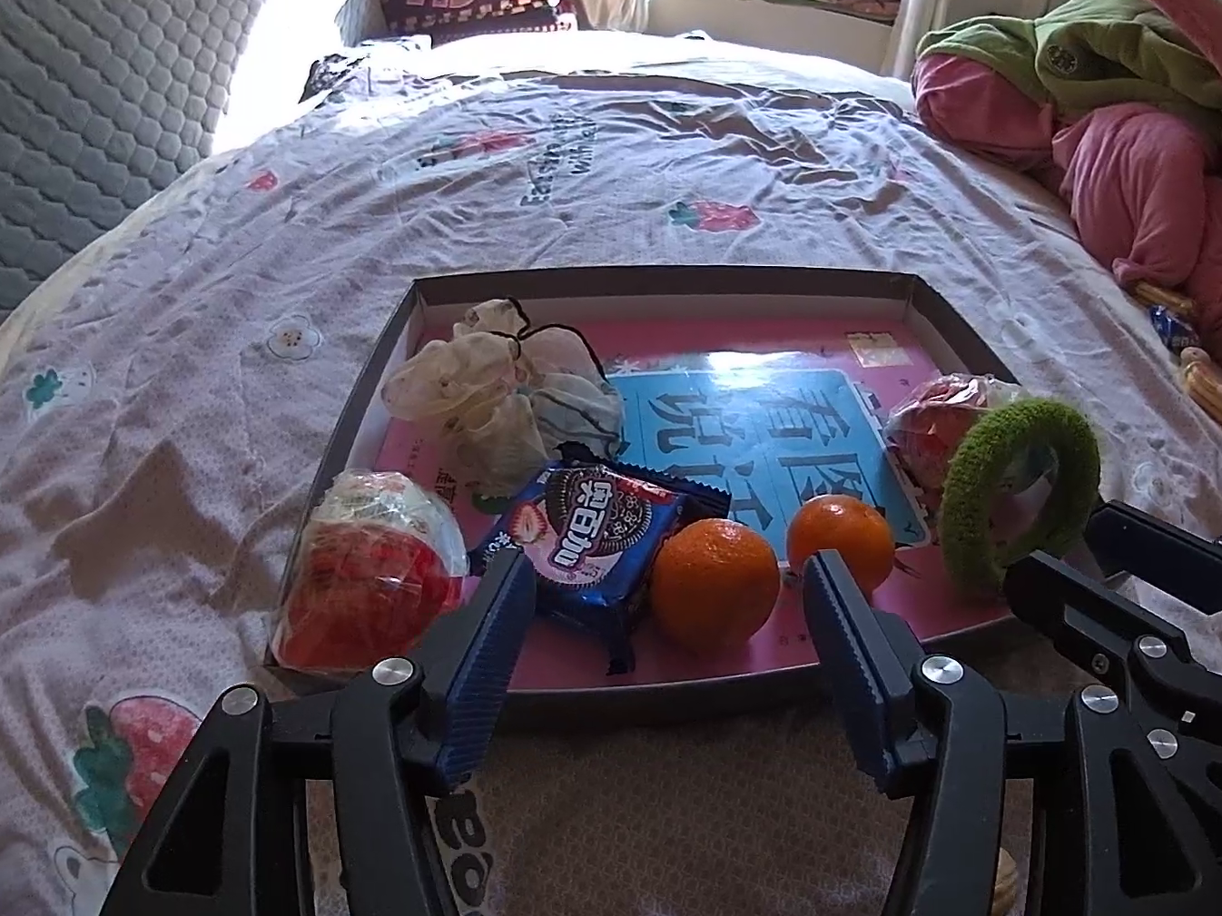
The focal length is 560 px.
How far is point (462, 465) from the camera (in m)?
0.194
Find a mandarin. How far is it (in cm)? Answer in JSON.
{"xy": [715, 576], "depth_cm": 15.3}
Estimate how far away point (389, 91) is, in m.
0.704
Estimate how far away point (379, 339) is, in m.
0.236
